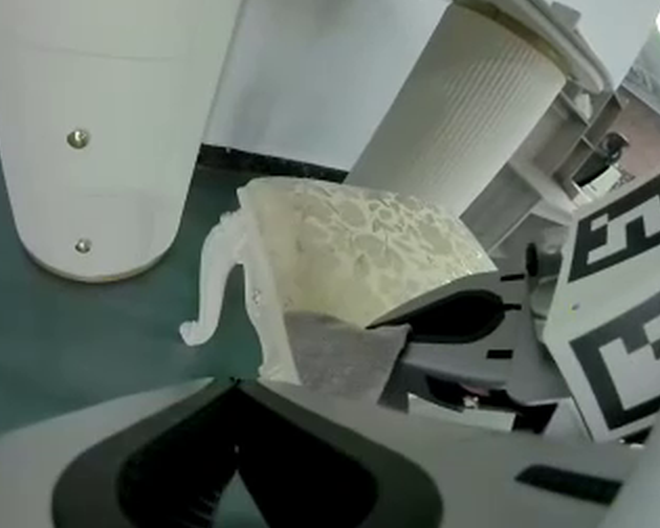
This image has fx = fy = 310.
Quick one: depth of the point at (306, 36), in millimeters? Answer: approximately 755 millimeters
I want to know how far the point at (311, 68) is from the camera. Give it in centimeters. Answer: approximately 83.7 centimeters
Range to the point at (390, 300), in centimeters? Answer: approximately 28.8 centimeters
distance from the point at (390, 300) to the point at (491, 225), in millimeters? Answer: approximately 1165 millimeters
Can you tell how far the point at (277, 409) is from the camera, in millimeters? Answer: approximately 89 millimeters
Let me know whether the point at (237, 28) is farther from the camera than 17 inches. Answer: yes
